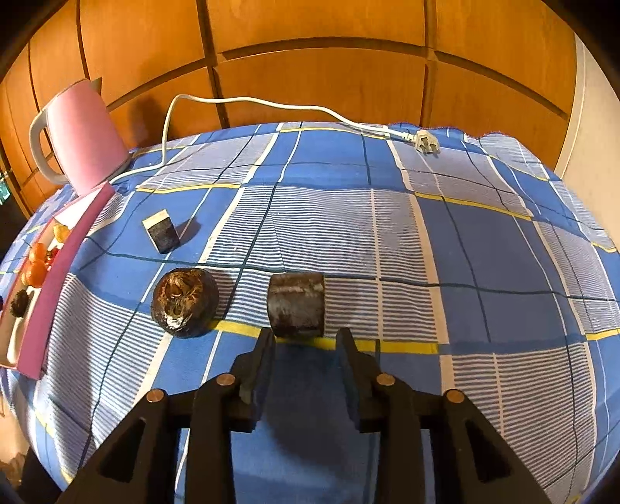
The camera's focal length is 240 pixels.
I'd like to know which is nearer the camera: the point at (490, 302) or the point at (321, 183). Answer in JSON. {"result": "point at (490, 302)"}
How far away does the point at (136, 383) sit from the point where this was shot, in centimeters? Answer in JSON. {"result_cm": 11.0}
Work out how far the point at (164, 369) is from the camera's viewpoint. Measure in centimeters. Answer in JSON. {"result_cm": 11.9}
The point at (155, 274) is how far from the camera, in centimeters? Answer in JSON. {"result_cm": 17.0}
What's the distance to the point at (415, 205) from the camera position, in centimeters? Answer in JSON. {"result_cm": 19.9}
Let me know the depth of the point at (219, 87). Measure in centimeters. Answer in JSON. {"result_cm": 33.3}
